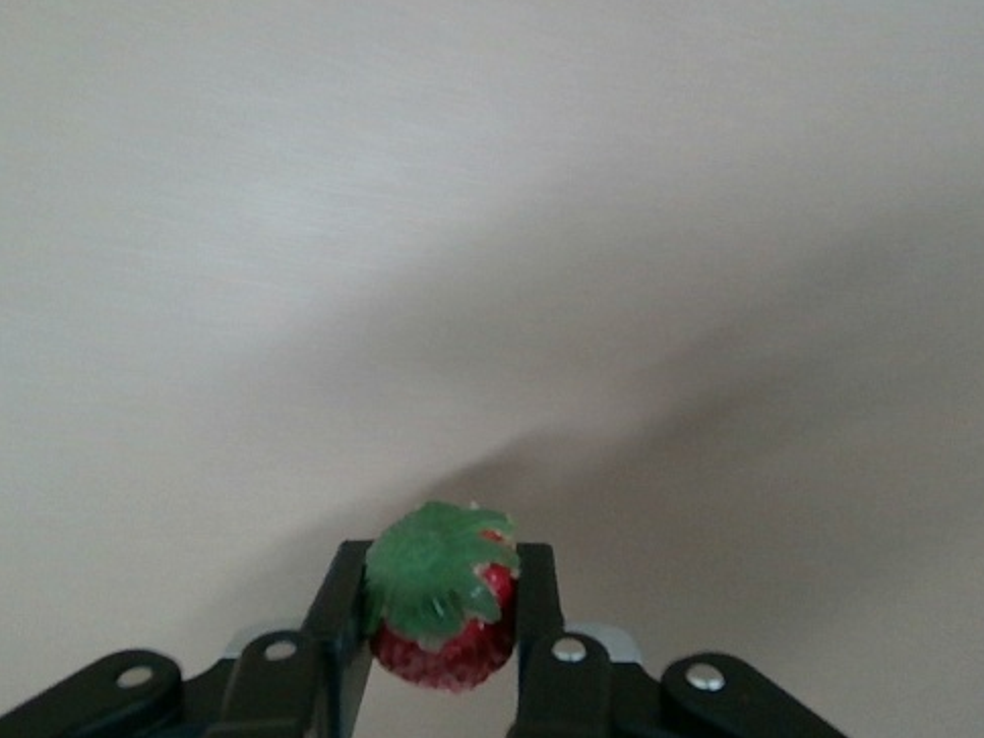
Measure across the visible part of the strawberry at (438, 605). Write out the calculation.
Real size ≈ 3.4 cm
Edge pixels: (430, 686), (449, 502)
Apparent size = √((449 − 430)² + (686 − 502)²) = 185 px
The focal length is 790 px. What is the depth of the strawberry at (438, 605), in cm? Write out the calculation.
Depth = focal length × real size ÷ apparent size = 790 × 3.4 ÷ 185 = 14.5 cm
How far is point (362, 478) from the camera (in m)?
0.210
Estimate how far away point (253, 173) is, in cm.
20.6
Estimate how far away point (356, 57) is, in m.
0.204
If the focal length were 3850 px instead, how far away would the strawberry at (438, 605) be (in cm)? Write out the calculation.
Depth = focal length × real size ÷ apparent size = 3850 × 3.4 ÷ 185 = 70.8 cm
